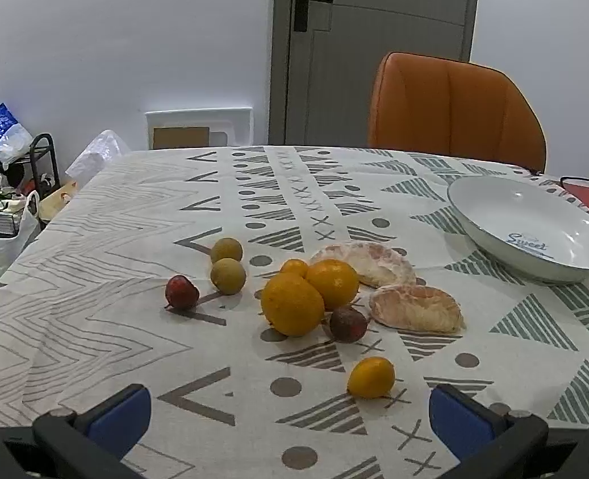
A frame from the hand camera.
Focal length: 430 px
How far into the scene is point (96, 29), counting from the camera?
58.8 inches
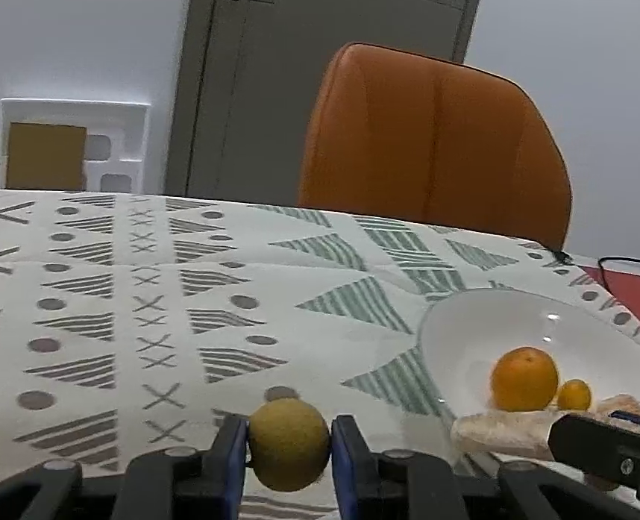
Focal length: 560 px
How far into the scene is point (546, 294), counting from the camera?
19.0 inches
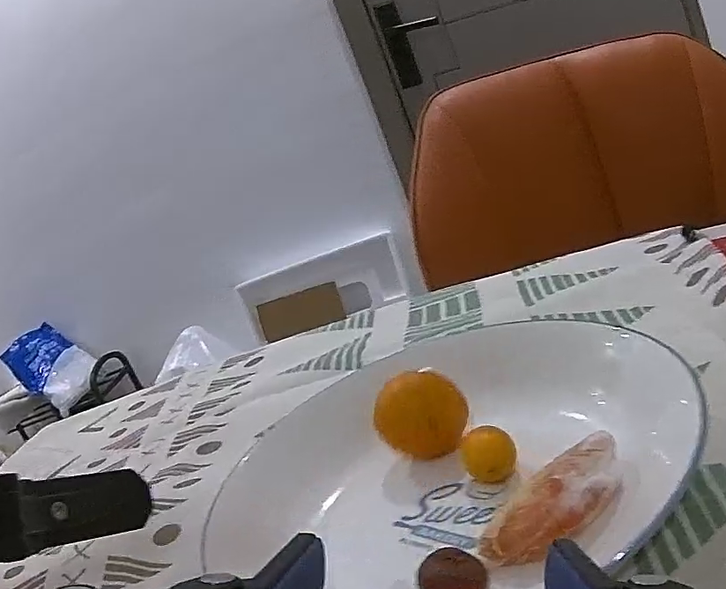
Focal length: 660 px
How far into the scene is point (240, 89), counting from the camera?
66.6 inches
